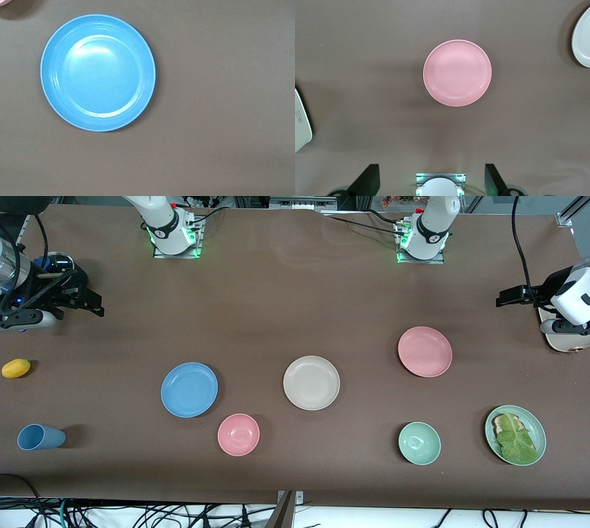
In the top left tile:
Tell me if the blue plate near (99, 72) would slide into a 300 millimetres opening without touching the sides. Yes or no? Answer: yes
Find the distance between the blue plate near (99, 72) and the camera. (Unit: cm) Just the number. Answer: 55.2
